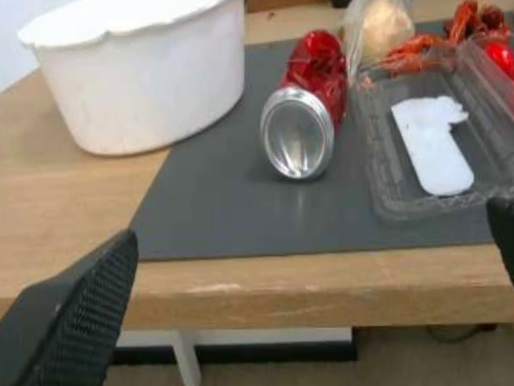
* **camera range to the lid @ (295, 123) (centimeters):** 31
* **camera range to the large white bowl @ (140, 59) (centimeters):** 36
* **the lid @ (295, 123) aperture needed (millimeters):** 54
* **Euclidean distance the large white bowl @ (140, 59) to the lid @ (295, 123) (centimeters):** 15
